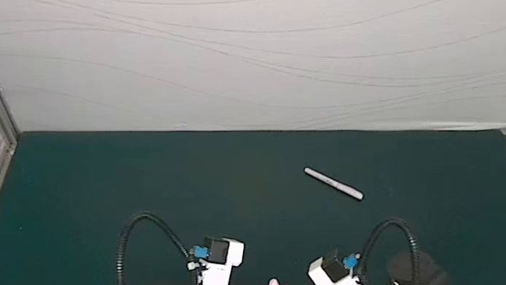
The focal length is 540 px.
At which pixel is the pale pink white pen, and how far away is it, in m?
(335, 182), 1.150 m
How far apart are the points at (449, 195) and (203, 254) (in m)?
0.66
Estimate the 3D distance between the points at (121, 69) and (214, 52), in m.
0.20
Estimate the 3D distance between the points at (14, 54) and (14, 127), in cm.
20.5
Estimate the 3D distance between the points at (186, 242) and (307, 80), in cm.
62.2
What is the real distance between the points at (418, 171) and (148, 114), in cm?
62.6
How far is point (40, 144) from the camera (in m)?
1.24
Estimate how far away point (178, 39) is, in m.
1.09
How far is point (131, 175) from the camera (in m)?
1.17
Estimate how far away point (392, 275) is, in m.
0.66
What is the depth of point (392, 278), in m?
0.66
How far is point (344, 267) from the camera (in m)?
0.70
